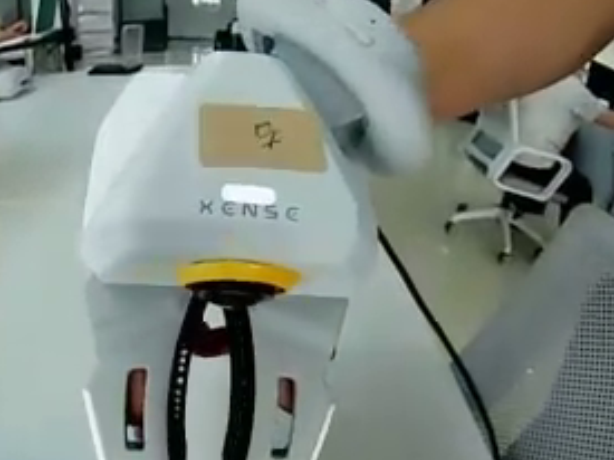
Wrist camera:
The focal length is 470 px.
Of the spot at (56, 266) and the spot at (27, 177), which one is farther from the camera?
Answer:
The spot at (27, 177)
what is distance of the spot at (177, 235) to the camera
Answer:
8.7 centimetres
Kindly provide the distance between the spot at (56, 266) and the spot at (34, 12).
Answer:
152.6 centimetres
